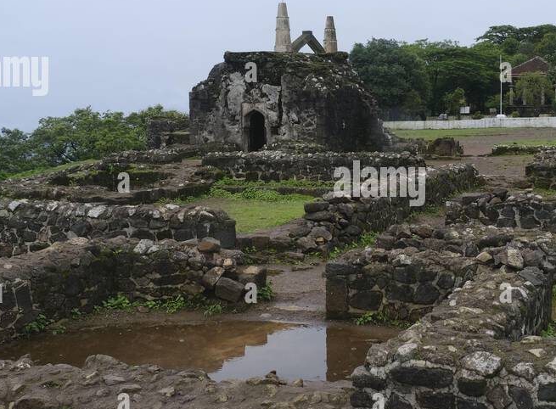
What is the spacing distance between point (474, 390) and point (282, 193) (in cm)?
1782

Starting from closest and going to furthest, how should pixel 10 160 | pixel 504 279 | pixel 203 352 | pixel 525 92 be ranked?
pixel 504 279 → pixel 203 352 → pixel 10 160 → pixel 525 92

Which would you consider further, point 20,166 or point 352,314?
point 20,166

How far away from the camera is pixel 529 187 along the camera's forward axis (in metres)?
19.5

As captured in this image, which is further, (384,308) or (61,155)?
(61,155)

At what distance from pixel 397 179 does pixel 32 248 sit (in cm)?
861

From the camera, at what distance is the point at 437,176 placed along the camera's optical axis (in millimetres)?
19098

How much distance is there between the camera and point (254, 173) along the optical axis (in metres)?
25.0

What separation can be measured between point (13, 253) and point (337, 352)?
23.8ft

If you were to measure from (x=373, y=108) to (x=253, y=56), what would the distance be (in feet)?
19.8

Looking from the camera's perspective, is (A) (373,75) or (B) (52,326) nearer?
(B) (52,326)

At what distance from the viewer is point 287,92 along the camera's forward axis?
105 feet

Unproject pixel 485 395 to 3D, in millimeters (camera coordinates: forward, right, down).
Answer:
(4279, 1290, 1198)

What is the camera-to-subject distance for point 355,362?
7.34m

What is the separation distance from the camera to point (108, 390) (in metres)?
5.78

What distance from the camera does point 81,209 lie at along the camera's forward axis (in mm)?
12795

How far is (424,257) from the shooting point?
28.0 feet

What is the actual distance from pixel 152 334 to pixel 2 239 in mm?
5799

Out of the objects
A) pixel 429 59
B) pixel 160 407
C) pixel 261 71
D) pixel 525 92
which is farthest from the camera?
pixel 429 59

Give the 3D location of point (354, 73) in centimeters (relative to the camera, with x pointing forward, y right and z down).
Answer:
(3409, 370, -631)

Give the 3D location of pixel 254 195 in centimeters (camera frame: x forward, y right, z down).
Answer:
(2179, -68, -27)

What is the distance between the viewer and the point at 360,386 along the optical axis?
4674 mm

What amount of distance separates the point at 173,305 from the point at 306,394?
4.72 meters
